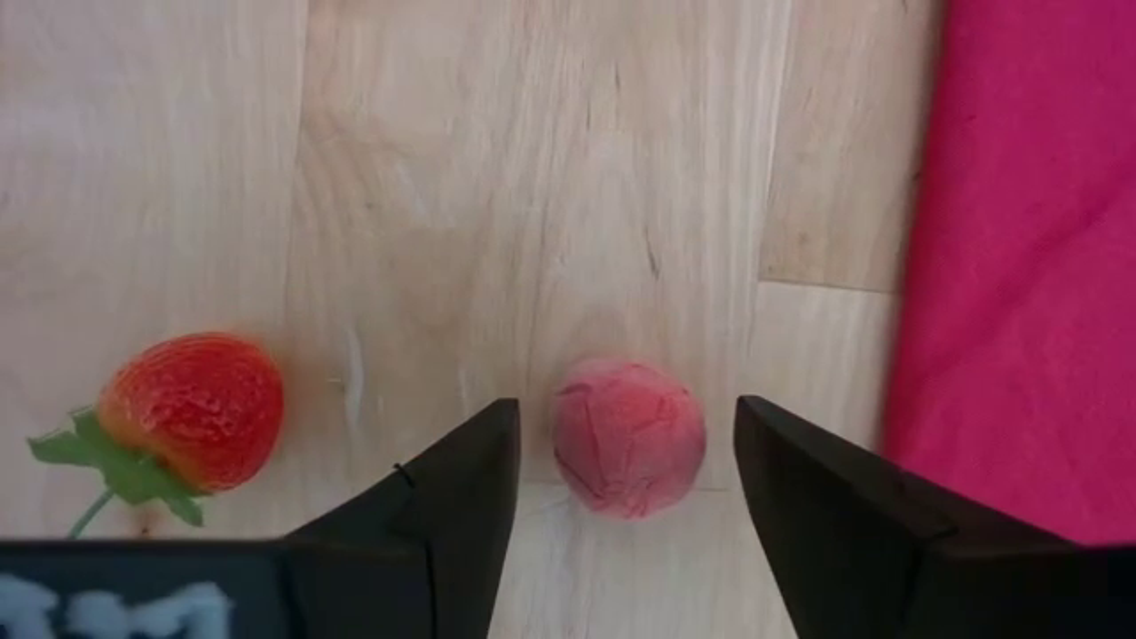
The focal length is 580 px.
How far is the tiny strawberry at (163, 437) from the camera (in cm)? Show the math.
True span ≈ 2.3 cm
Opposite edges: (114, 376), (207, 492)
Apparent span = √((207 − 114)² + (492 − 376)²) = 149 px
Distance from the camera = focal length × true span / apparent span = 580 × 2.3 / 149 = 9.0 cm
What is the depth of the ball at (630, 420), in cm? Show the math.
True span ≈ 2.9 cm
Opposite edges: (630, 362), (630, 517)
Apparent span = 517 − 362 = 155 px
Distance from the camera = focal length × true span / apparent span = 580 × 2.9 / 155 = 10.9 cm
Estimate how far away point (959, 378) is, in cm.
13.1
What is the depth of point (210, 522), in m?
0.106
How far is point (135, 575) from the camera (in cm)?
3.4
